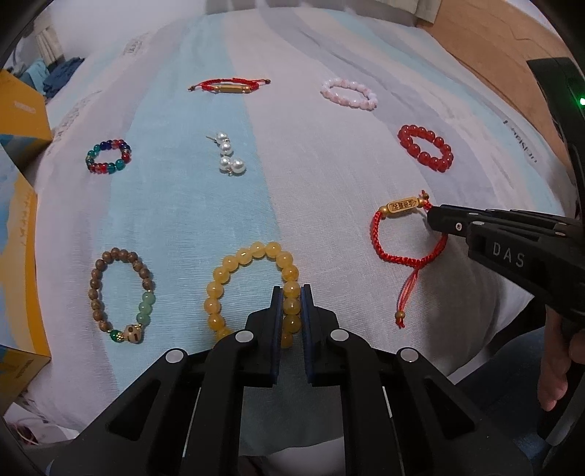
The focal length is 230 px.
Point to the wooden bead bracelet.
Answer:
(123, 293)

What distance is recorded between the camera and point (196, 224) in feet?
0.48

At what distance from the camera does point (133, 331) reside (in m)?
0.10

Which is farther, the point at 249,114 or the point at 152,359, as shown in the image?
the point at 249,114

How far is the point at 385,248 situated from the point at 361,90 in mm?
234

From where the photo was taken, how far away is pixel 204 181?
0.536 feet

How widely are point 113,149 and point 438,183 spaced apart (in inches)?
13.79

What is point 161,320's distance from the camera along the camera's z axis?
117 mm

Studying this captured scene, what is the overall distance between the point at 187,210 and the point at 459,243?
22.5 centimetres

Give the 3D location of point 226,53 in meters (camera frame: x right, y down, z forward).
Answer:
(-0.134, -0.389, 0.334)

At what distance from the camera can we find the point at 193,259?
0.448ft

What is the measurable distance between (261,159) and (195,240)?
0.278 feet

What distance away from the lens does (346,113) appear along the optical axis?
0.725ft

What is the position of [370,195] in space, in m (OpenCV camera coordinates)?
(0.064, -0.036, 0.170)

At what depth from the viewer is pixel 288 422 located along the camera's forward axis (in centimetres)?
9.8

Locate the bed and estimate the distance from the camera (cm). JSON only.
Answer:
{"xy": [329, 205], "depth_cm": 16.2}

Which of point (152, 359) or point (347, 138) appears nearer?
point (152, 359)

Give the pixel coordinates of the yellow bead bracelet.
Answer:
[252, 289]

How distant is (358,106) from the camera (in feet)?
0.76

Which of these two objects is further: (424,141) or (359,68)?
(359,68)
